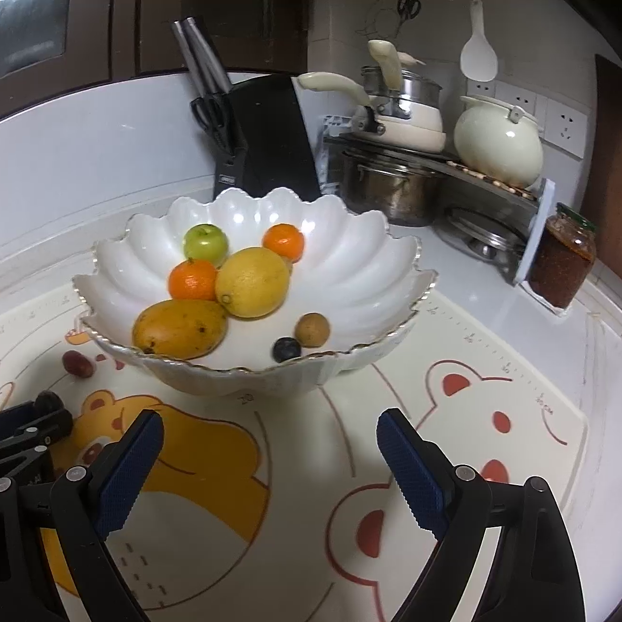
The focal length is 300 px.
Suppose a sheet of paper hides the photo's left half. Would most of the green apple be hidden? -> Yes.
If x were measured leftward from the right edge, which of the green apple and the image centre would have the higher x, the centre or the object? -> The object.
